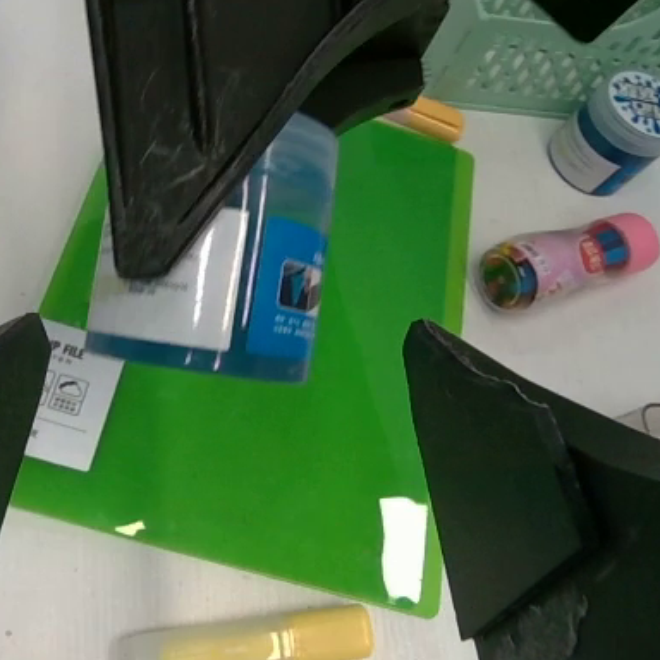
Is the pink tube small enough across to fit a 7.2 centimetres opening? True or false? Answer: True.
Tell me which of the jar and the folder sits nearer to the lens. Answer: jar
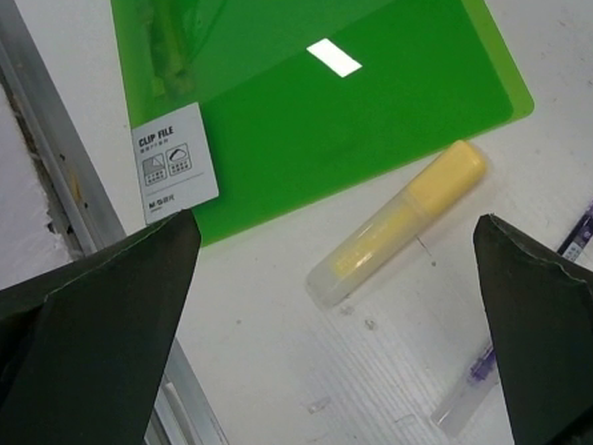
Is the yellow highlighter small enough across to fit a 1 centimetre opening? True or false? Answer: False.
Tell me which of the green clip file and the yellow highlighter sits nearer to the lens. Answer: yellow highlighter
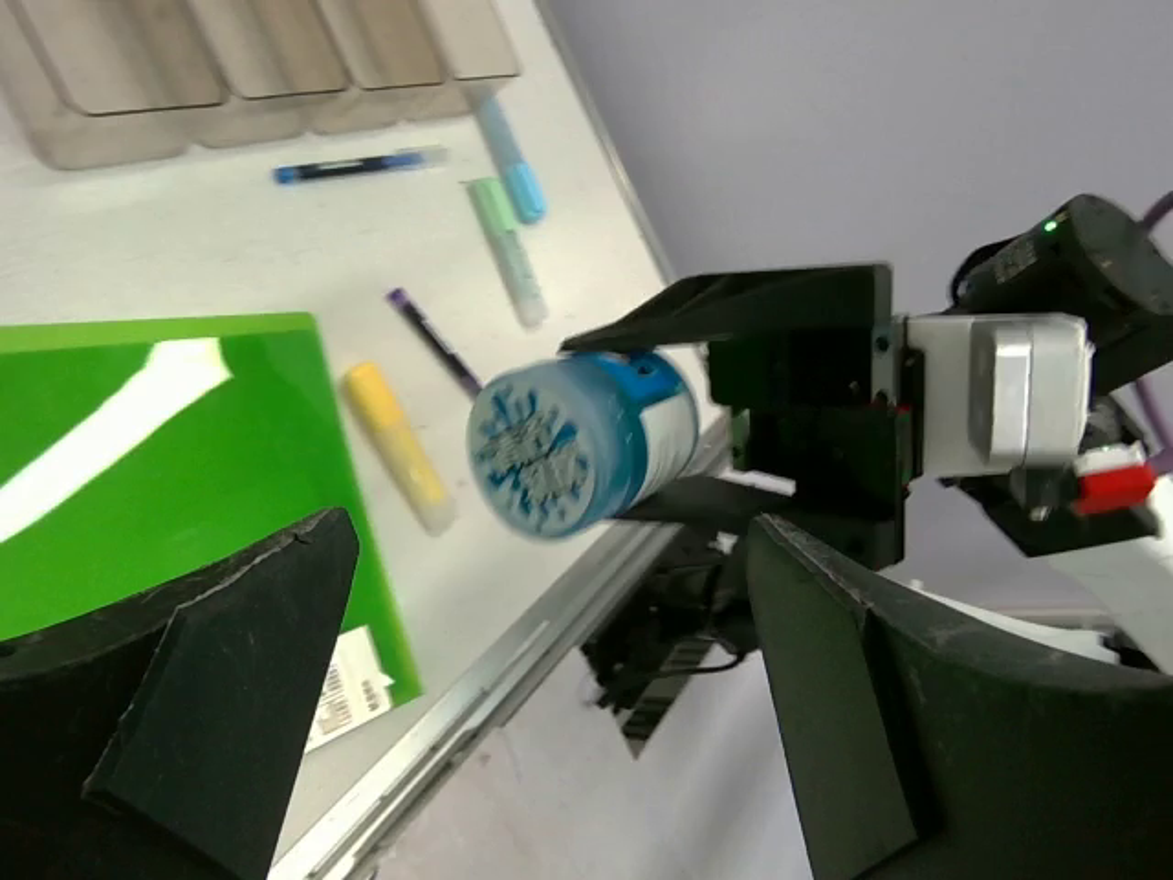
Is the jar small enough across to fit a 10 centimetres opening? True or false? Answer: True.
